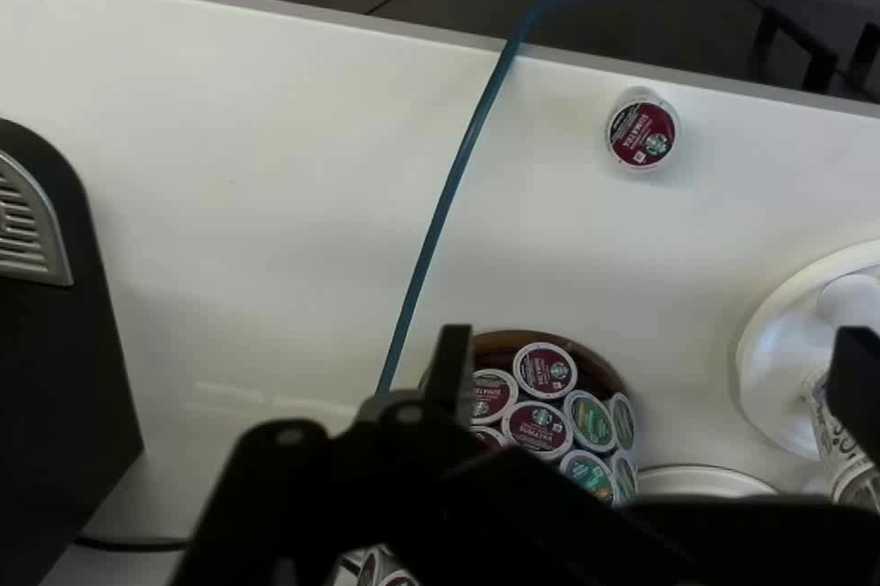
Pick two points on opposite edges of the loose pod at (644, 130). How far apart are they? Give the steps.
Physical size ≈ 4.9 cm
Opposite edges: (622, 166), (664, 99)
Size in the image = √((664 − 622)² + (166 − 99)²) = 79 px
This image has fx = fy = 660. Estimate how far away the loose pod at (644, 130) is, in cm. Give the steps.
Depth = focal length × physical size / size in the image = 660 × 4.9 / 79 = 40.9 cm
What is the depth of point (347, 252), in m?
0.491
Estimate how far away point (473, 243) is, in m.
0.482
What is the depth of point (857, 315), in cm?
47.8
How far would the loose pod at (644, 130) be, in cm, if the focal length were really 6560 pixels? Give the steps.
Depth = focal length × physical size / size in the image = 6560 × 4.9 / 79 = 406.9 cm
